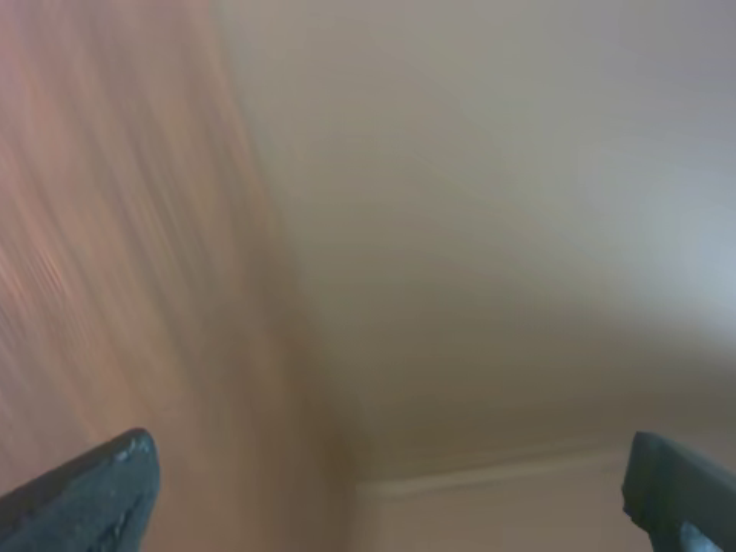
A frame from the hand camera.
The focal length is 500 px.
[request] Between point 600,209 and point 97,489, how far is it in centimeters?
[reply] About 62.5 cm.
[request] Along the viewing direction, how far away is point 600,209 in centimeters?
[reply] Close to 59.6 cm.
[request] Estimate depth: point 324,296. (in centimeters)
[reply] Depth: 66.8 cm.
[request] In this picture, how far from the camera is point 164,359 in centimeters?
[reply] It's about 34.7 cm away.
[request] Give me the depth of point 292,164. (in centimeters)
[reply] Depth: 59.9 cm.
